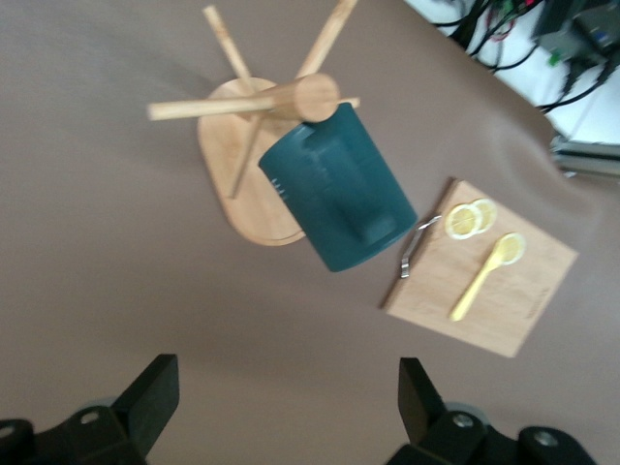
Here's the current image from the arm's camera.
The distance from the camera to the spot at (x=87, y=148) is 17 inches.
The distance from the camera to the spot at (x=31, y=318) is 18 inches.
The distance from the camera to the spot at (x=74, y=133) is 16 inches.
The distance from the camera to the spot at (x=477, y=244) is 24 inches.
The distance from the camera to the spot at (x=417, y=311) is 25 inches.
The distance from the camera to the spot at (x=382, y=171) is 9 inches.
